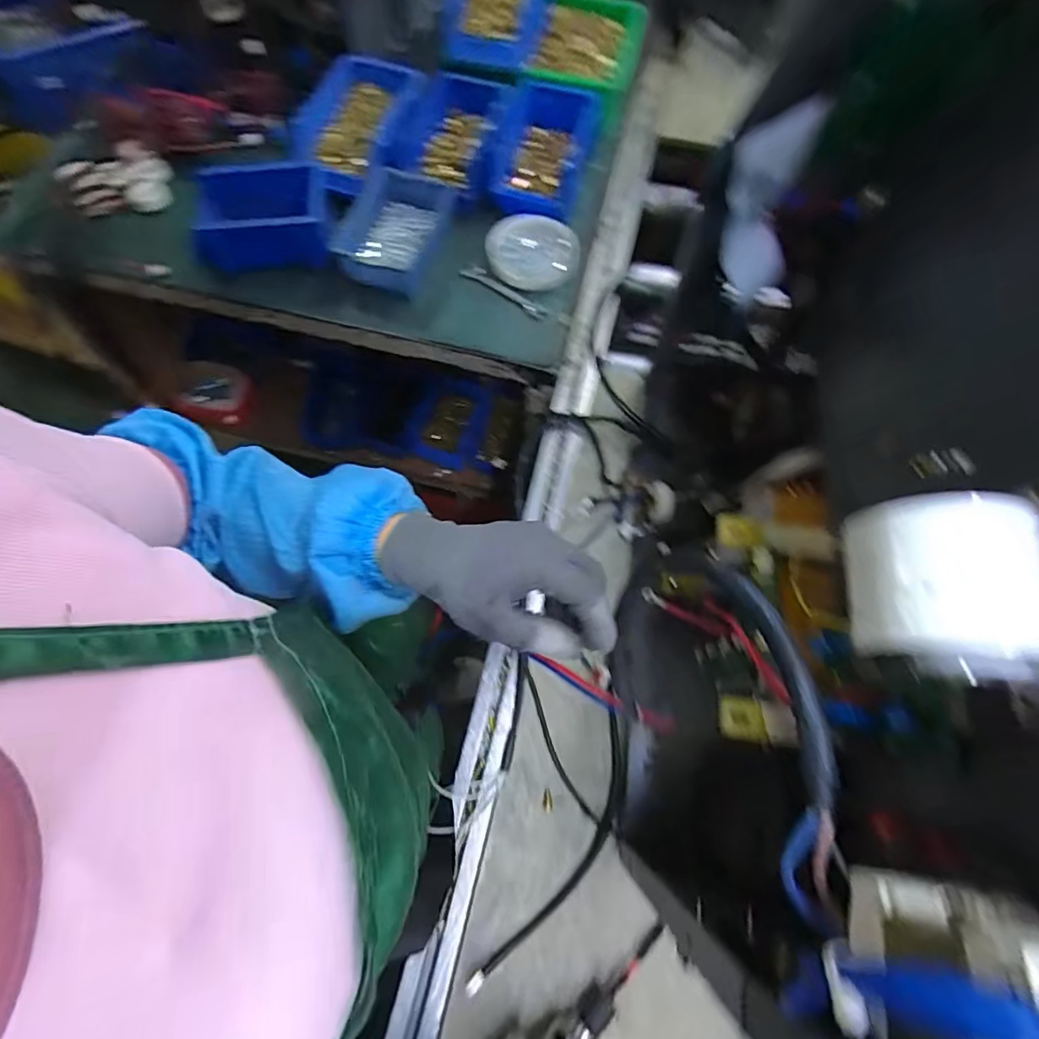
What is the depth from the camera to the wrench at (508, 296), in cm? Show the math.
Edge pixels: (464, 268), (546, 316)
Actual size across the view ≈ 12.0 cm
Size in the image = √((546 - 464)² + (316 - 268)²) = 95 px
Focal length ≈ 530 px
Depth = focal length × actual size / size in the image = 530 × 12.0 / 95 = 66.9 cm
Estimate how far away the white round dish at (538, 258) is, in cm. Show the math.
Edge pixels: (485, 253), (580, 253)
Actual size across the view ≈ 12.3 cm
Size in the image = 580 - 485 = 95 px
Depth = focal length × actual size / size in the image = 530 × 12.3 / 95 = 68.6 cm
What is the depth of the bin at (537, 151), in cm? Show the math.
Edge pixels: (558, 84), (518, 214)
Actual size across the view ≈ 18.1 cm
Size in the image = √((558 - 518)² + (214 - 84)²) = 136 px
Depth = focal length × actual size / size in the image = 530 × 18.1 / 136 = 70.5 cm
